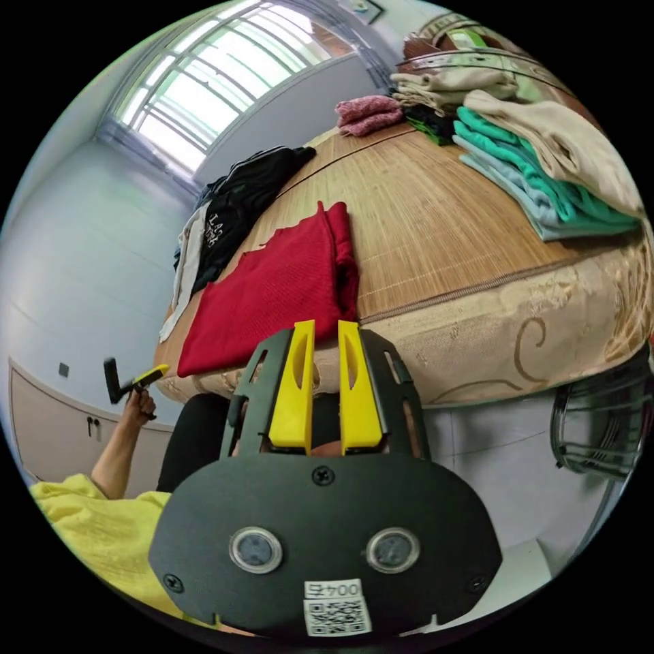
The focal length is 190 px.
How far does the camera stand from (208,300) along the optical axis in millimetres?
616

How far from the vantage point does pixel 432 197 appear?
278 millimetres

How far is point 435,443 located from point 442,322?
2.188 ft

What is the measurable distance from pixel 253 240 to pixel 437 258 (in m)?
0.674

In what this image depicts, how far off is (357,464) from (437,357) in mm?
209

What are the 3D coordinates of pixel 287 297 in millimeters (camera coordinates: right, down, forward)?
(-65, -59, 328)

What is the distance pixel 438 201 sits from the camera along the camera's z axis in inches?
10.53

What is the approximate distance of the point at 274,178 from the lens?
74.5 centimetres

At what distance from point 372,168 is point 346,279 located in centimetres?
44.2

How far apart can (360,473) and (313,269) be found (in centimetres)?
31.3

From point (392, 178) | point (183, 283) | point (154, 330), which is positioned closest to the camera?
point (392, 178)

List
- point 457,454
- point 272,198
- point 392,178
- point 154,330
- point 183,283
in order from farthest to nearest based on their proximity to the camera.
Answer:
point 154,330
point 183,283
point 272,198
point 457,454
point 392,178

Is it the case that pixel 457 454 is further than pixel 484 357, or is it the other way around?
pixel 457 454

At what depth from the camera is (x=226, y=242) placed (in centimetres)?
74.4

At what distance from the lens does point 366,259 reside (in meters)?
0.308

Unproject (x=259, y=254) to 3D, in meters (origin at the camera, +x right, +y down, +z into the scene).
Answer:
(-0.198, -0.231, 0.530)

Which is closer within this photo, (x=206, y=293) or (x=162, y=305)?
(x=206, y=293)

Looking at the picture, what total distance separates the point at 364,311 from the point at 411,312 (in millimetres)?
68

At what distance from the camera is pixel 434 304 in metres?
0.214

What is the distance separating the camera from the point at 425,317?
0.711 ft

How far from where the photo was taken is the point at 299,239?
408 millimetres

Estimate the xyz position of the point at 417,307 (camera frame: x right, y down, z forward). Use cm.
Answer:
(11.9, -3.0, 22.5)
